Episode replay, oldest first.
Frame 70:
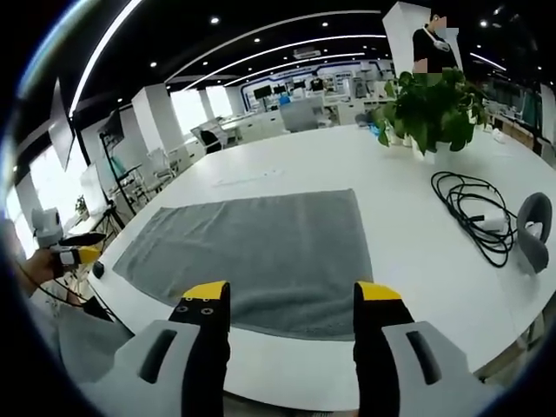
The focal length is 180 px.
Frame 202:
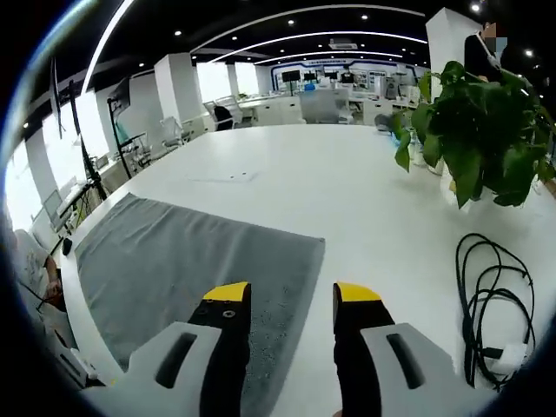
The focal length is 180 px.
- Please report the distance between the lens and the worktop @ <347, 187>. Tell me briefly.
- The worktop @ <347, 187> sits 36.6 cm from the camera.
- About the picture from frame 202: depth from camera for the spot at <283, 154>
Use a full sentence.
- The distance from the camera to the spot at <283, 154> is 55.7 cm.
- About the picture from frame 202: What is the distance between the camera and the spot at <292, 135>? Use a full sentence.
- The distance from the camera to the spot at <292, 135> is 73.8 cm.
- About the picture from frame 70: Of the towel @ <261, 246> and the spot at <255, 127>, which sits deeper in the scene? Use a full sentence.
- Between the towel @ <261, 246> and the spot at <255, 127>, the greater distance from the camera belongs to the spot at <255, 127>.
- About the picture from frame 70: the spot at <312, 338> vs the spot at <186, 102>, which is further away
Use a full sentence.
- Depth comparison of the spot at <312, 338> and the spot at <186, 102>: the farther is the spot at <186, 102>.
